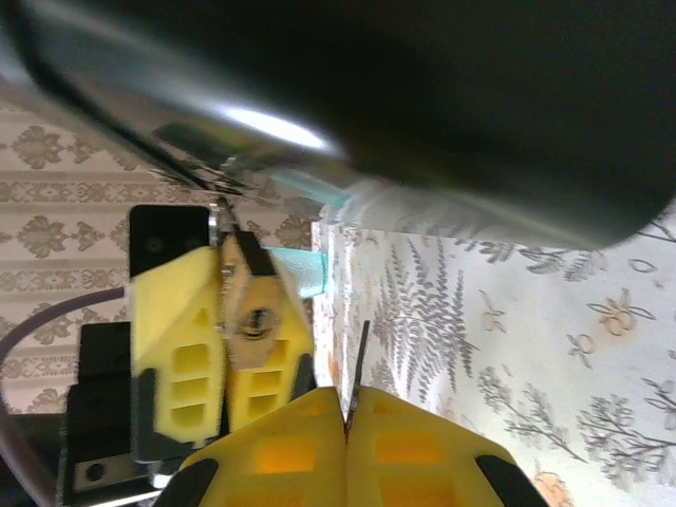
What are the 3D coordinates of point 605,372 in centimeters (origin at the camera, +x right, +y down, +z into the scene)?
(7.5, 3.4, 11.6)

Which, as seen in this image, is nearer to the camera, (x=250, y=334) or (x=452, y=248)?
(x=250, y=334)

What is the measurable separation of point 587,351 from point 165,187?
0.693 m

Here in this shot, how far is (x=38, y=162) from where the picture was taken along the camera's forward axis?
2.124ft

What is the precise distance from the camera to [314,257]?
1.773ft

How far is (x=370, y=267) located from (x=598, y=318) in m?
0.233

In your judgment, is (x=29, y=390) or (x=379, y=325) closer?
(x=379, y=325)

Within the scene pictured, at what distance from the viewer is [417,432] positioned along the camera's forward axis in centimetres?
7.1

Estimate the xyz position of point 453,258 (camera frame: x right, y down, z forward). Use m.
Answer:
(0.055, 0.002, 0.202)

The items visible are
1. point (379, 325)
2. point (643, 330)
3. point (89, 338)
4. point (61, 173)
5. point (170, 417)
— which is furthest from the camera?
point (61, 173)

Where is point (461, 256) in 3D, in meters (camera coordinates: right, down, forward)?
(0.057, 0.001, 0.195)

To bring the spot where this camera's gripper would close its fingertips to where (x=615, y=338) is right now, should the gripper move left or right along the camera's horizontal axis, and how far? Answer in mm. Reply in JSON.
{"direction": "right", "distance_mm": 74}

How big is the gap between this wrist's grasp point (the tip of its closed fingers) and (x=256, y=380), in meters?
0.049

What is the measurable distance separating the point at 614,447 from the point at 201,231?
18.7 centimetres

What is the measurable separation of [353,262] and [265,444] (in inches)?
13.14

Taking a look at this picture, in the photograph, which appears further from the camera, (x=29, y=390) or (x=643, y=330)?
(x=29, y=390)

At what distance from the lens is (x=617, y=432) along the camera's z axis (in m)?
0.112

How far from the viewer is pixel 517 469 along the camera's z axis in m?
0.060

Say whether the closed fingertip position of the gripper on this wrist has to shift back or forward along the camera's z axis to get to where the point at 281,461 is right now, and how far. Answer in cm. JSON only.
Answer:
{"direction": "back", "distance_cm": 2.0}

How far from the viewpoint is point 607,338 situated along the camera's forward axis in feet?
0.378

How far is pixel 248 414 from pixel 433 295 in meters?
0.125

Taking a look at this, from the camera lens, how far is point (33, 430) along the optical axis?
0.200 metres

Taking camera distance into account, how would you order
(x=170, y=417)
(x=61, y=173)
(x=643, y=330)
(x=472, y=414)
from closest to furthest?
1. (x=643, y=330)
2. (x=170, y=417)
3. (x=472, y=414)
4. (x=61, y=173)

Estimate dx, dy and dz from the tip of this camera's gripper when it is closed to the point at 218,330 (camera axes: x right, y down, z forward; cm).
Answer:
(-3.7, -1.3, 2.6)

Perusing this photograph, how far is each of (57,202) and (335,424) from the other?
74.8cm

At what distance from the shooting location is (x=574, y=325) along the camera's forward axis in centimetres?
12.7

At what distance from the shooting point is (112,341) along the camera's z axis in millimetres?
168
